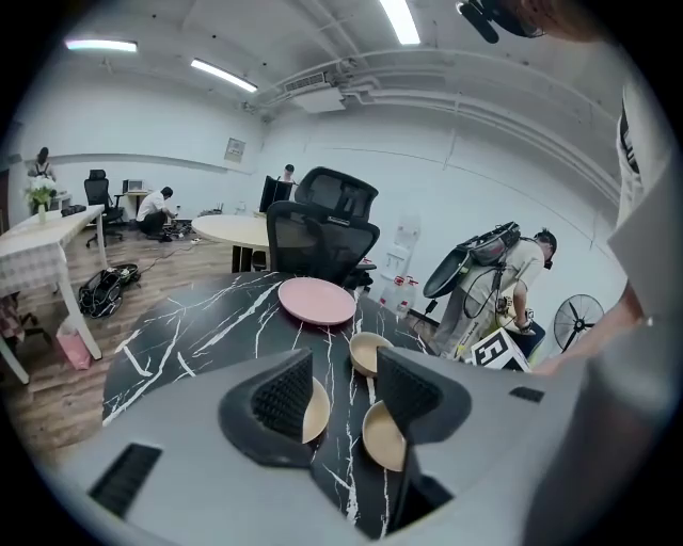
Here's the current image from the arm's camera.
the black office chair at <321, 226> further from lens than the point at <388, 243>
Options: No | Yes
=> No
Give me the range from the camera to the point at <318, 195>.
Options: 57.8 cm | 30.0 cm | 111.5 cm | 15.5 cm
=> 57.8 cm
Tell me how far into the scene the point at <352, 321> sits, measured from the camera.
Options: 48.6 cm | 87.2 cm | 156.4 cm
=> 48.6 cm
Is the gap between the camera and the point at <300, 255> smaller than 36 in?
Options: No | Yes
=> Yes
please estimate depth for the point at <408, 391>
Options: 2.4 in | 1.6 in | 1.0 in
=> 2.4 in
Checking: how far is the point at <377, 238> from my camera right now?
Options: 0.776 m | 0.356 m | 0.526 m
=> 0.776 m
